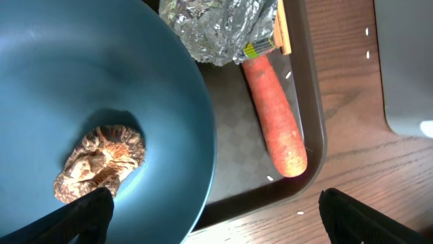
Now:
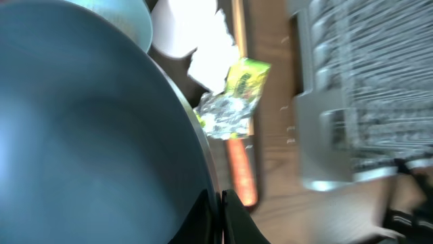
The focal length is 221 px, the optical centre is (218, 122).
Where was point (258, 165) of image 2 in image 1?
[308, 104]
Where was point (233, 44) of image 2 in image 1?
out of view
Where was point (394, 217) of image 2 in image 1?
out of view
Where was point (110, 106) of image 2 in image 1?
out of view
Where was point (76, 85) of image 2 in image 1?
out of view
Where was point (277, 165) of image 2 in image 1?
[343, 100]
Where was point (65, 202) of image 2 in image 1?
out of view
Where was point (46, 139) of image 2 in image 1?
out of view
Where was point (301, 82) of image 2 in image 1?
out of view
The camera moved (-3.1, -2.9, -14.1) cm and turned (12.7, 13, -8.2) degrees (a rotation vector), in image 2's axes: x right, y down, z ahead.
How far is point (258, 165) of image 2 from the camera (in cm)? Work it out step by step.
In image 1: (308, 104)
Lens distortion: small
Corrected for the turn = (308, 104) rotated by (-12.7, -13, 8.2) degrees = (252, 162)
Shift in x = 252 − 258 = -6 px, too small to triangulate
Estimated depth ≈ 34.9 cm
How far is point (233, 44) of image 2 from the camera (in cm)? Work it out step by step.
In image 1: out of view, so can't triangulate
Estimated depth ≈ 33.4 cm
